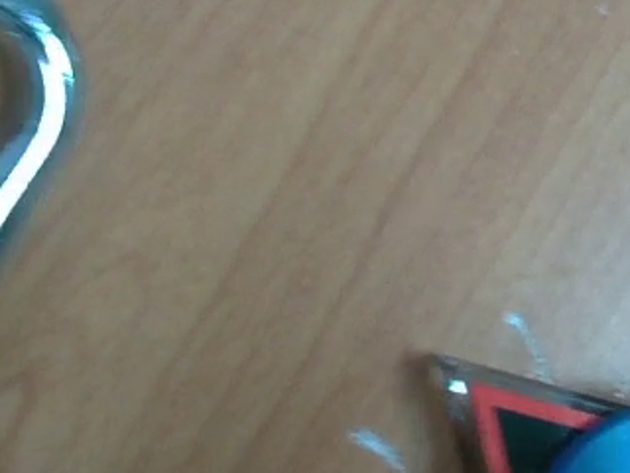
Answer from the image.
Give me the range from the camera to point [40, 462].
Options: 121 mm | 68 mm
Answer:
121 mm
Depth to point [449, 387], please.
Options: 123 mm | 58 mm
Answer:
123 mm
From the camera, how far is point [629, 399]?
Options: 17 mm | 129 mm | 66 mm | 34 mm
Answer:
129 mm
